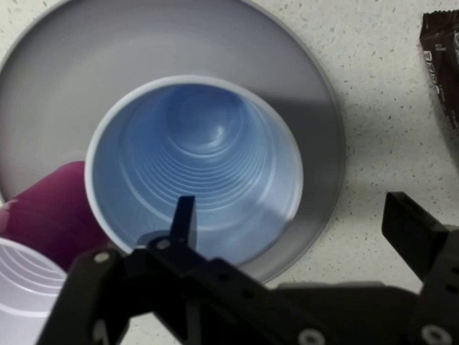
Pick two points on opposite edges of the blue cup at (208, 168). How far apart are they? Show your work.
Real size ~ 9.1 cm
Opposite edges: (87, 155), (302, 179)
Apparent size = sqrt((302 - 87)**2 + (179 - 155)**2) = 216 px
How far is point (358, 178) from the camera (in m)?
0.29
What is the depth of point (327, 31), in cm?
23.9
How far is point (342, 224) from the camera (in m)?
0.31
